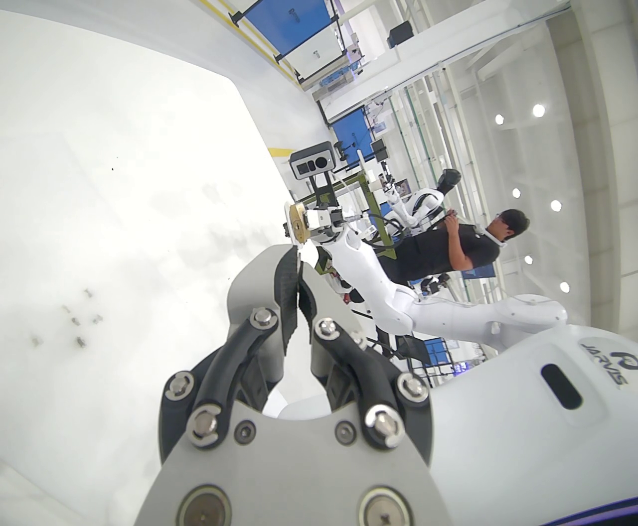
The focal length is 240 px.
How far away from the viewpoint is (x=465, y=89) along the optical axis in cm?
418.7

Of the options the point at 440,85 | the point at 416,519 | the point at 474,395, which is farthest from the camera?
the point at 440,85

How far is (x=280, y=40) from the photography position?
3.292 metres

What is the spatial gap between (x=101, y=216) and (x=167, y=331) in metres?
0.147

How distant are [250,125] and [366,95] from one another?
4.759 metres

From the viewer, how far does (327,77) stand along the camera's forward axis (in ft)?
15.033

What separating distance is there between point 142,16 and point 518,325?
2.363 m

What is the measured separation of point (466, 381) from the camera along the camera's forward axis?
363 millimetres

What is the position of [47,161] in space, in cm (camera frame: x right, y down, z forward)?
(-25.3, -10.4, 21.5)

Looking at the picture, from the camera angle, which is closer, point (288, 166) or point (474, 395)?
point (474, 395)

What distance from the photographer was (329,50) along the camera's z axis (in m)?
3.929

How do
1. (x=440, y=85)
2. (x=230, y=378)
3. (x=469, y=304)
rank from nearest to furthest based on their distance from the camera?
(x=230, y=378)
(x=469, y=304)
(x=440, y=85)

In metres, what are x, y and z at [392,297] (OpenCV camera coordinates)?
(0.225, 0.078, 0.593)

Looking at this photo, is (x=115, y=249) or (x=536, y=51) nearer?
(x=115, y=249)

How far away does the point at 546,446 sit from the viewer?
23.2 cm

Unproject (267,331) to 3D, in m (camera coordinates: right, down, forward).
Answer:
(-0.012, 0.023, 0.085)

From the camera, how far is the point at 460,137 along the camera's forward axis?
4628 millimetres

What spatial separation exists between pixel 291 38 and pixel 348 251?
4383 millimetres

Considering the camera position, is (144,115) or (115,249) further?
(144,115)

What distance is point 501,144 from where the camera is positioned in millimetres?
4227

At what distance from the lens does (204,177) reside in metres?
0.426

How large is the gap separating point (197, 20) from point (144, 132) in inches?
100.12

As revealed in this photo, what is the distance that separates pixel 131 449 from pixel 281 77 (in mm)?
4709
